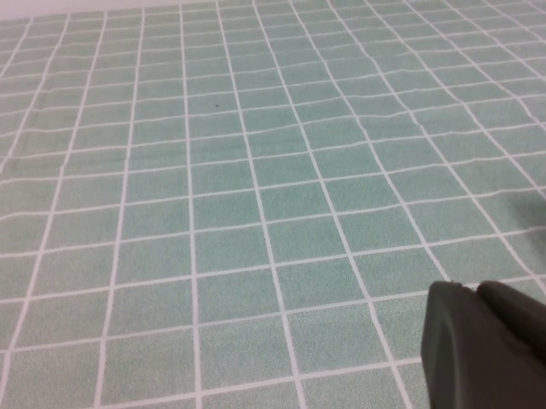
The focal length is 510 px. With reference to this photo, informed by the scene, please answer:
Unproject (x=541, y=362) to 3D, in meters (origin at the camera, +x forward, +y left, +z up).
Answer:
(0.082, -0.043, -0.024)

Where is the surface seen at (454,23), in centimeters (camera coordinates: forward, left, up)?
(63.1, -22.4, 23.0)

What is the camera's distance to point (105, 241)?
35.3 cm

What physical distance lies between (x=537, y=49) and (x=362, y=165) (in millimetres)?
298

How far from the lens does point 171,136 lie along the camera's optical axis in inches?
17.82

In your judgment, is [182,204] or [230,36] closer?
[182,204]

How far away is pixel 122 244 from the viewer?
13.80 inches

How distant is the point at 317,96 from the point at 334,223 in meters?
0.183

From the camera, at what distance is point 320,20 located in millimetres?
643

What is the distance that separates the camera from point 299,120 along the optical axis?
0.466m

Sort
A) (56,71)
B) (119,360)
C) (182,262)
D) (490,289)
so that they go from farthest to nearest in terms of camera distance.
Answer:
1. (56,71)
2. (182,262)
3. (119,360)
4. (490,289)

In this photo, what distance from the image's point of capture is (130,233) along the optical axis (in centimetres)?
35.9

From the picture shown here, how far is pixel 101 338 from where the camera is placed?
293 millimetres

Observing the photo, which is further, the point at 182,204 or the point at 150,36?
the point at 150,36

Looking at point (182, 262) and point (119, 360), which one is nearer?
point (119, 360)

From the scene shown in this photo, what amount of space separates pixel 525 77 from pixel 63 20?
0.567 metres

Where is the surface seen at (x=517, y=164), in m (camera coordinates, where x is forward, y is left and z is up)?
(0.404, -0.193, 0.037)

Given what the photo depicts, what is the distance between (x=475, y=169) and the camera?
0.400 meters

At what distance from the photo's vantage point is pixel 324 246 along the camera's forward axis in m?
0.342

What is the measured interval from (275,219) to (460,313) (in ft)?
0.890

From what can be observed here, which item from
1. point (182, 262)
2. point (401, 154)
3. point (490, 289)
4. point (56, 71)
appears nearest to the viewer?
point (490, 289)

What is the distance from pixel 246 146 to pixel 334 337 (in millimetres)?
203

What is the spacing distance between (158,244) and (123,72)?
28.0cm
